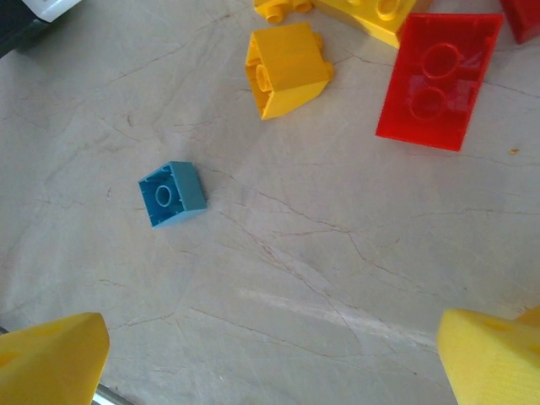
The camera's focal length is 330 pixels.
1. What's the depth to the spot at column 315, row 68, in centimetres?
15.4 cm.
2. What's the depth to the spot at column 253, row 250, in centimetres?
19.6 cm.
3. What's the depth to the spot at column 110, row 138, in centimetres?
25.5 cm.
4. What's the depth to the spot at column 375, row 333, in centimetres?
16.3 cm.
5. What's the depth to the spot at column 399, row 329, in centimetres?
15.8 cm.
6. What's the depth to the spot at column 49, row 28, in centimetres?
28.7 cm.
